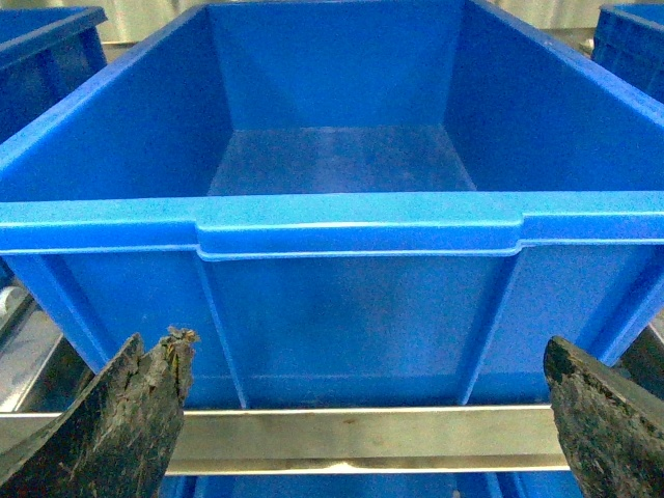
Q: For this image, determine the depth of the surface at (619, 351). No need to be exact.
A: 0.21 m.
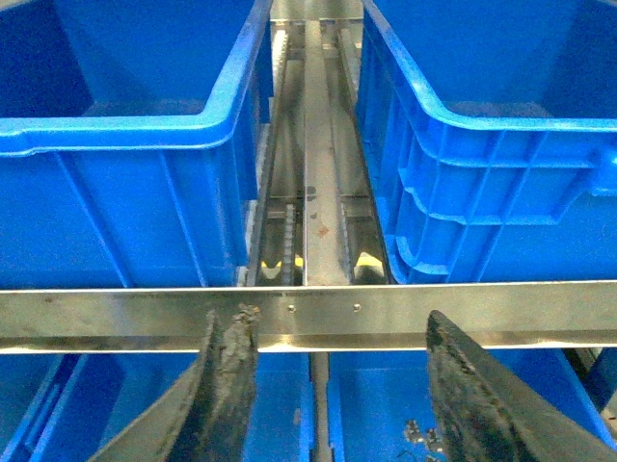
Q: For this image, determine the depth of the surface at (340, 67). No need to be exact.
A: 0.80 m.
